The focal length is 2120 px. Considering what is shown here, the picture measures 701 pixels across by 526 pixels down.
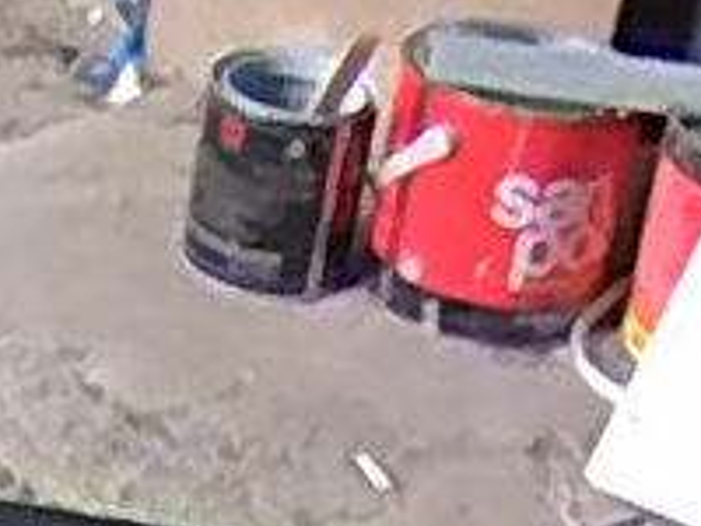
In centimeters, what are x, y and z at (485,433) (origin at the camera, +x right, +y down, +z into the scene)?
(7.8, 10.0, 125.8)

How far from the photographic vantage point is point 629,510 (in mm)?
1174

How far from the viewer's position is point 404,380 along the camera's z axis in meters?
1.308

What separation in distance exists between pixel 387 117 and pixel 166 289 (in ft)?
0.586

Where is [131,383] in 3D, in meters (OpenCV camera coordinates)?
(-0.128, 0.071, 1.241)

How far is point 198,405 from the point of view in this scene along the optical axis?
1.233 m

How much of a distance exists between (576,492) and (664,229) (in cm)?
23.7

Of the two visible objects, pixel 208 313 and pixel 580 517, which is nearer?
pixel 580 517

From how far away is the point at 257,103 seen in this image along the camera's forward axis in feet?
4.492

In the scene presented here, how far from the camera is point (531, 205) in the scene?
133.9cm

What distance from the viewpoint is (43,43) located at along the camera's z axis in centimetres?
183.9

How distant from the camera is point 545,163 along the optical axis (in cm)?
133.1

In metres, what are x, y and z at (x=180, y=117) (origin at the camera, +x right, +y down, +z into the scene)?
(-0.129, -0.111, 1.616)

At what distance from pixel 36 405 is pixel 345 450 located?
7.01 inches

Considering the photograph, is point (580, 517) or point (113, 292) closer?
point (580, 517)

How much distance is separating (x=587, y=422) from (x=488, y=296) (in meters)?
0.121

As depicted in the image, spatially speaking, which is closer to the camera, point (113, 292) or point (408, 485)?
point (408, 485)

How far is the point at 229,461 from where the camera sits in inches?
46.92

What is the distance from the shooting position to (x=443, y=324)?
4.501 ft

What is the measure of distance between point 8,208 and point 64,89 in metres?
0.333

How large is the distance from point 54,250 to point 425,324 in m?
0.249
